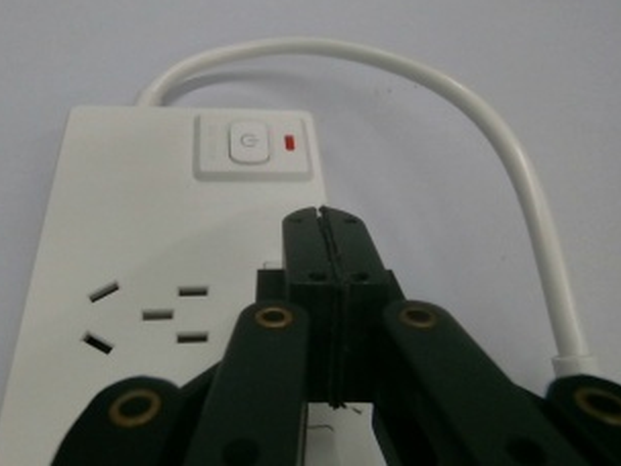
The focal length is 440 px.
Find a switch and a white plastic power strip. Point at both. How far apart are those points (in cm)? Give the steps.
Switch: at (248, 133), depth ≈ 14.8 cm
White plastic power strip: at (182, 182), depth ≈ 13.7 cm
Offset across the image ≈ 2.6 cm
Depth offset = 14.8 - 13.7 = 1.1 cm
Total distance = sqrt(offset across the image^2 + depth offset^2) = sqrt(2.6^2 + 1.1^2) = 2.8 cm
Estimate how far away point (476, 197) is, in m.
0.179
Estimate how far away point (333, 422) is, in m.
0.087
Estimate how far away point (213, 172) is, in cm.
13.8
